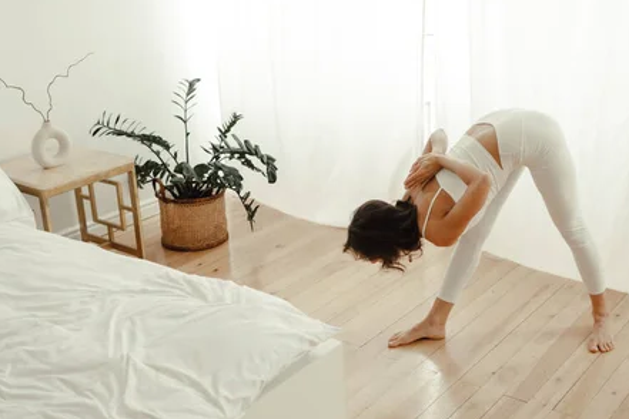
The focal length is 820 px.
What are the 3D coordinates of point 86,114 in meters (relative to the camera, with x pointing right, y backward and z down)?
(-1.12, -4.01, -0.47)

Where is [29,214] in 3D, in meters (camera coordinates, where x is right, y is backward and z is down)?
(-1.14, -3.25, 0.02)

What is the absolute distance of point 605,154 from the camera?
322cm

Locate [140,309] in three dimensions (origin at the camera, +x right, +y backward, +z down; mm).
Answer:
(-531, -2488, 307)

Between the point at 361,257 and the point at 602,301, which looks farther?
the point at 602,301

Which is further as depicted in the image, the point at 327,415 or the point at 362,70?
the point at 362,70

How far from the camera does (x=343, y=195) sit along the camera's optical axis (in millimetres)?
4244

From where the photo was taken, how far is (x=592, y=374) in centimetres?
278

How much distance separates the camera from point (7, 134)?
371 cm

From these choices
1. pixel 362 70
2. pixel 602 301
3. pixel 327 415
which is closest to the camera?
pixel 327 415

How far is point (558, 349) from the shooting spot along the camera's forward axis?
2939mm

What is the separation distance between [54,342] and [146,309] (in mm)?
299

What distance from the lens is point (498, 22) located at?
3403 mm

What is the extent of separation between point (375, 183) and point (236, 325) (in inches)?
75.5

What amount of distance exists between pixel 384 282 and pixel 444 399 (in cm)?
93

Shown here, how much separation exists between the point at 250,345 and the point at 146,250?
1898 mm

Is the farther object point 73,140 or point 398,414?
point 73,140

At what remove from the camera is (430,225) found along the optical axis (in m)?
2.58

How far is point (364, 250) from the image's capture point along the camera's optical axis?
2.51m

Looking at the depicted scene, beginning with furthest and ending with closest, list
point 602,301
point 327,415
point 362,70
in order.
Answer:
point 362,70 > point 602,301 > point 327,415

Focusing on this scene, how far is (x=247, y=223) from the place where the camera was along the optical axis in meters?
4.35

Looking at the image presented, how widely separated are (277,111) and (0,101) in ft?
4.60

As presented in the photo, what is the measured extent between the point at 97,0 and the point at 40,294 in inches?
73.7
